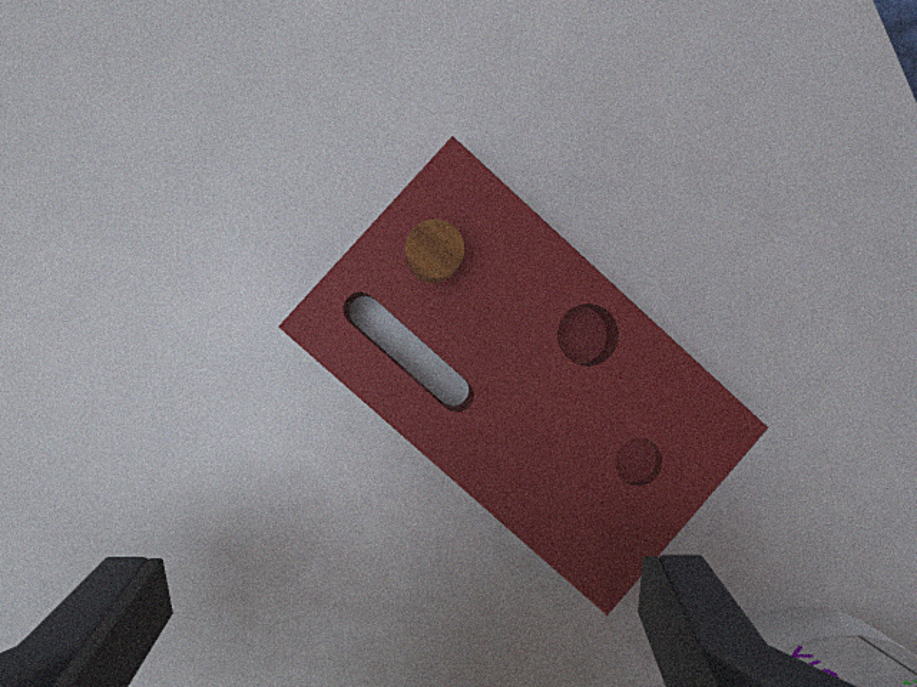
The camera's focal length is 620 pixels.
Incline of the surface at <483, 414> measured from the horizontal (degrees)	0
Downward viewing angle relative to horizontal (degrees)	86
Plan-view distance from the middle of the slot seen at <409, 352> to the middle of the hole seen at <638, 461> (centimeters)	5.6
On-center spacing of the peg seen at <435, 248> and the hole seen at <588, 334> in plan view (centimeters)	3.8
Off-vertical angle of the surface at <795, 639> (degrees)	1
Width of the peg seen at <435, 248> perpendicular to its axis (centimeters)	1.2
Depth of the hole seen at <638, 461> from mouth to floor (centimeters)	0.3
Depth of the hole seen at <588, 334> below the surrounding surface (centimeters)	0.9
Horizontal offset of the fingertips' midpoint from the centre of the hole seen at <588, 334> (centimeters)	5.7
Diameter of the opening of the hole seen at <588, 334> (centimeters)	1.4
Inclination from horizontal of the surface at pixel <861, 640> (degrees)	89
